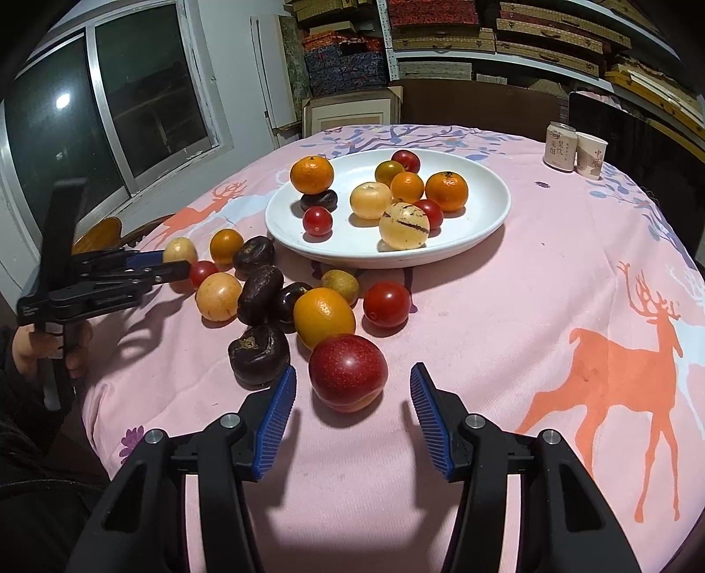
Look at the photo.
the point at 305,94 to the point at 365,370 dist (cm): 193.5
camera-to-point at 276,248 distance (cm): 27.0
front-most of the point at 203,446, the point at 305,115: point at 203,446
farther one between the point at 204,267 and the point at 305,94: point at 305,94
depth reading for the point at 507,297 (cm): 17.8
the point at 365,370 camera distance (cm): 12.2
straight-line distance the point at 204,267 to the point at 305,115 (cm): 164.8
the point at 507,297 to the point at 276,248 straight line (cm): 22.0
